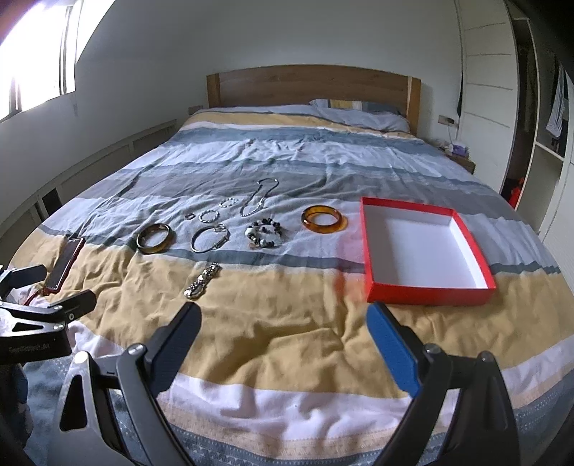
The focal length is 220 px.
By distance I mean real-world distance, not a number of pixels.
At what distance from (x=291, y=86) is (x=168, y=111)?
1226mm

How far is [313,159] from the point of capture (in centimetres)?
68.4

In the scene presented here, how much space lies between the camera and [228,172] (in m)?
0.601

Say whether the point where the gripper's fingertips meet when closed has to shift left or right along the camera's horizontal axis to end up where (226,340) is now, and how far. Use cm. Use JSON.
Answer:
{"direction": "left", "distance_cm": 6.0}

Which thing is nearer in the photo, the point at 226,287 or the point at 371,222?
the point at 226,287

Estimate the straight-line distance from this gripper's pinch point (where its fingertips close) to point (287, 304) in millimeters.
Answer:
129

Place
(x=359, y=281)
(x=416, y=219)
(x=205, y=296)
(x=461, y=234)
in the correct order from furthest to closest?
(x=416, y=219) → (x=461, y=234) → (x=359, y=281) → (x=205, y=296)

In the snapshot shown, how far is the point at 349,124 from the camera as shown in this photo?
1332 mm

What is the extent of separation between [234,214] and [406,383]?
39.6cm

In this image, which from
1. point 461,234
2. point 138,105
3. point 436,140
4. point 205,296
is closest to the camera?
point 205,296

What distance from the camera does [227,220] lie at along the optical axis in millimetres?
401

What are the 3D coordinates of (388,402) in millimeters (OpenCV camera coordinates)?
(100, 154, 150)

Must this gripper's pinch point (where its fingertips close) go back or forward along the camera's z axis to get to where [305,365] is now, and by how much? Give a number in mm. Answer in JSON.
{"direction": "forward", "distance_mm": 58}

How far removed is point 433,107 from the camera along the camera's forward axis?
4.444ft

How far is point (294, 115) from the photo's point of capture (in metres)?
1.326

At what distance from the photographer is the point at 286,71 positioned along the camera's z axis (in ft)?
4.668

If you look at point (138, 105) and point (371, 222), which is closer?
point (371, 222)

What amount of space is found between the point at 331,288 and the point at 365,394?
0.455ft

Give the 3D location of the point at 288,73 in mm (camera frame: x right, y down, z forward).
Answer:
(35, -1383, 1431)

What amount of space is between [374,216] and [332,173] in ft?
0.793

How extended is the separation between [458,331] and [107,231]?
2.177 ft

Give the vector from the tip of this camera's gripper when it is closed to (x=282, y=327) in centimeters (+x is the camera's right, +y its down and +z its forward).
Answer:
(-0.3, 5.8, 10.0)

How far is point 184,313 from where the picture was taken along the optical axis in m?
0.096

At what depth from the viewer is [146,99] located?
4.403ft

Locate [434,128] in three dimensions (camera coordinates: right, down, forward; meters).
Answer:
(1.374, -1.032, 1.467)

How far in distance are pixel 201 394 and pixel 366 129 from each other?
154.4cm

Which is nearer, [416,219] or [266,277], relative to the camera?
[266,277]
